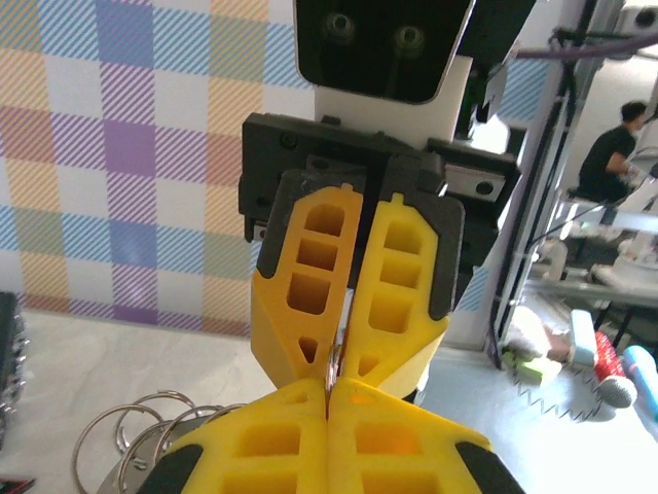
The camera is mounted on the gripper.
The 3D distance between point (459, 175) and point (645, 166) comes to 52 cm.
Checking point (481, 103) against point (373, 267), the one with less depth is point (373, 267).
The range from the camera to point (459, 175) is 14 cm.
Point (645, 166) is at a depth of 51 cm.
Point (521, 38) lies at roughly 60 cm from the camera.
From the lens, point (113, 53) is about 63 cm away.
